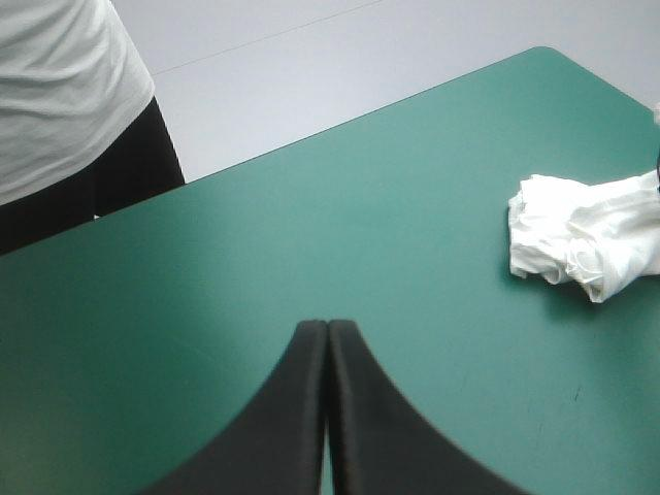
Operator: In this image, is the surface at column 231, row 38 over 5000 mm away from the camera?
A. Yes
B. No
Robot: B
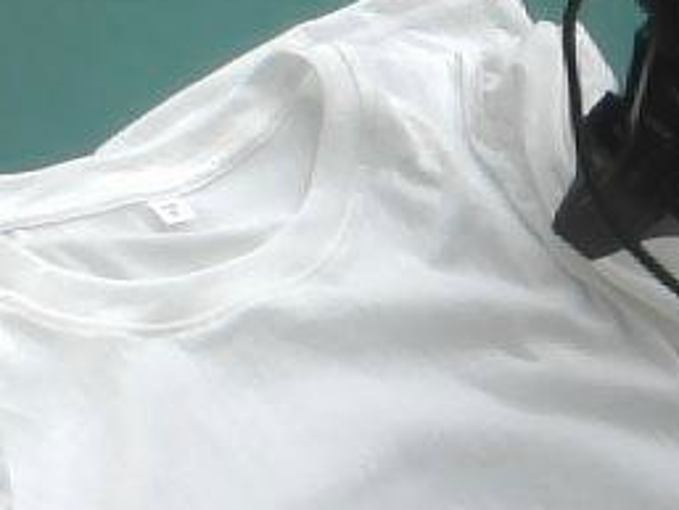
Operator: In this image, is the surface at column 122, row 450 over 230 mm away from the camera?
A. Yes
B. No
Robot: A
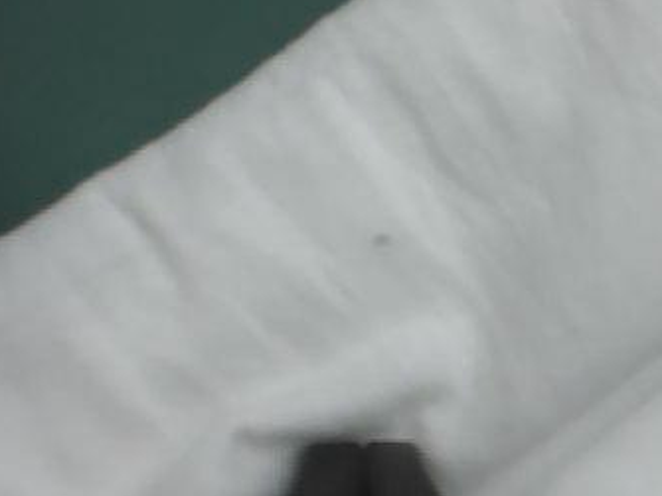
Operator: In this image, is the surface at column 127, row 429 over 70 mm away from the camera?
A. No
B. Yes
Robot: B
